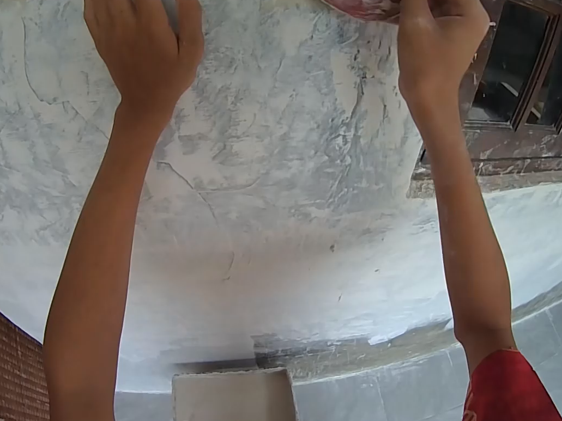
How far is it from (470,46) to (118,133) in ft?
0.94

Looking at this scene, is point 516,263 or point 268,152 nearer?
point 268,152

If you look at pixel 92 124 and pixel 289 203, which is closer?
pixel 92 124

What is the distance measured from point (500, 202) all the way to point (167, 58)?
1.872 feet

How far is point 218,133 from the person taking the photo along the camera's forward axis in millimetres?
338

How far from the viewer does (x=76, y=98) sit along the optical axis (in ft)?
0.91

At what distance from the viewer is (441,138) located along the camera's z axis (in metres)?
0.22

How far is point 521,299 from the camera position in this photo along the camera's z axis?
3.499ft

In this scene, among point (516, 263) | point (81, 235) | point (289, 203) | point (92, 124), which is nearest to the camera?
point (81, 235)

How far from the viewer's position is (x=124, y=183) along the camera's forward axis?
9.84 inches

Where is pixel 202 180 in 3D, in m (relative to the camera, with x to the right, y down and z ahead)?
(-0.092, -0.034, 0.383)

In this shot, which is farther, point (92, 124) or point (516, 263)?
point (516, 263)

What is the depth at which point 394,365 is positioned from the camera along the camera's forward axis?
55.29 inches

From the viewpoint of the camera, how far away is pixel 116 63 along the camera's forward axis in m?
0.23

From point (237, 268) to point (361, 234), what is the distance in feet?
0.67

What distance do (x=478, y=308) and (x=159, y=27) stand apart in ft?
1.20

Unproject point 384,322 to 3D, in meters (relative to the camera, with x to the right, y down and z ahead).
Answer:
(0.287, 0.320, 0.878)

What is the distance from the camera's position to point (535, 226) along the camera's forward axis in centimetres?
62.5

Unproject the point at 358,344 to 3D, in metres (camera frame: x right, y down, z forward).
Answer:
(0.245, 0.441, 1.006)

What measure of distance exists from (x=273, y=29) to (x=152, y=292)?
508 millimetres

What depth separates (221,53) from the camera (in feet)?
0.89

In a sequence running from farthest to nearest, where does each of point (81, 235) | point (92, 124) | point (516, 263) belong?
1. point (516, 263)
2. point (92, 124)
3. point (81, 235)

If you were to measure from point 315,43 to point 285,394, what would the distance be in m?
0.97
